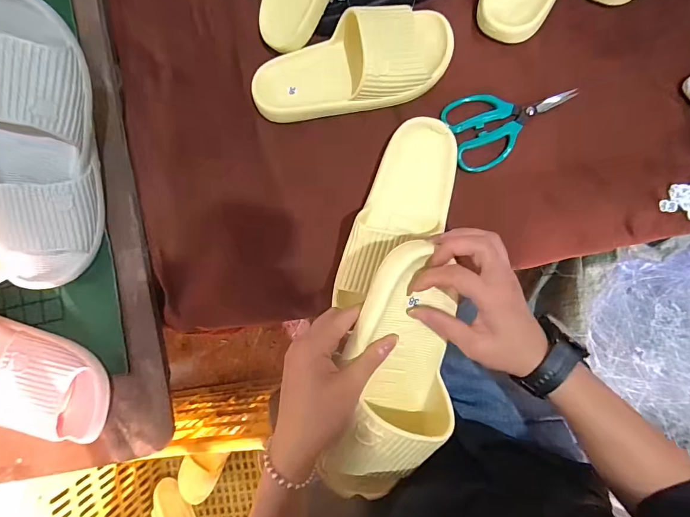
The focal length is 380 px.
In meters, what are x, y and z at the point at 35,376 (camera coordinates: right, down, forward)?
(-0.361, 0.138, 0.445)

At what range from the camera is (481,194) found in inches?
18.40

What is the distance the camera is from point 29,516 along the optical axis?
2.108 feet

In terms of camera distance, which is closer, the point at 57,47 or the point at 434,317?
the point at 434,317

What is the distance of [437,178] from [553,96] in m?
0.173

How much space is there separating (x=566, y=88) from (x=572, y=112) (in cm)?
3.0

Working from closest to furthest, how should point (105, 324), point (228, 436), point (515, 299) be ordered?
point (515, 299), point (105, 324), point (228, 436)

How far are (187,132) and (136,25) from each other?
17.7 centimetres

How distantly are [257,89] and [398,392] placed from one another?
0.393 metres

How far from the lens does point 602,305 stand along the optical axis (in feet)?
2.431

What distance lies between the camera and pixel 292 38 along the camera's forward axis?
467mm

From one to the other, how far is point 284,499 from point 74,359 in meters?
0.328

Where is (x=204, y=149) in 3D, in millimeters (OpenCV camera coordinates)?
(-179, -139, 482)

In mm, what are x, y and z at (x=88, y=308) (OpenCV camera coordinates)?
(-336, 65, 498)

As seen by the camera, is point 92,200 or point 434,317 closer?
point 434,317

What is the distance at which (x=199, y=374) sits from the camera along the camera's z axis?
3.525 feet

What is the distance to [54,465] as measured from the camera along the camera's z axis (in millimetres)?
512

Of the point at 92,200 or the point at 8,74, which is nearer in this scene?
the point at 8,74

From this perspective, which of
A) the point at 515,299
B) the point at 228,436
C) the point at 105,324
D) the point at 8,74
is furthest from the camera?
the point at 228,436

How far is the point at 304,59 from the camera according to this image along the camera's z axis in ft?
1.555

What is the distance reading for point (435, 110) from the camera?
1.557 ft

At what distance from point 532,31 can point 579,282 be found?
0.429 m

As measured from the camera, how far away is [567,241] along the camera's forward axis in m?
0.467
